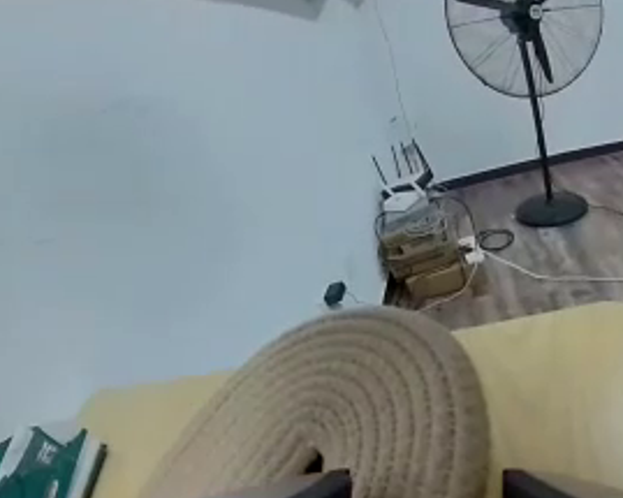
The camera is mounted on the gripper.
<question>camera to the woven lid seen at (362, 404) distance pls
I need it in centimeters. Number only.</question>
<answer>13</answer>
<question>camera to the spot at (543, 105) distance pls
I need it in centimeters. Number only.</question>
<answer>212</answer>
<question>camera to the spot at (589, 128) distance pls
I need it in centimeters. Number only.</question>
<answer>204</answer>
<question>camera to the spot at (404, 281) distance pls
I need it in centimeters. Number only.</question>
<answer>164</answer>
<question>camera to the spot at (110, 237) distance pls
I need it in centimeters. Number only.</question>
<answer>57</answer>
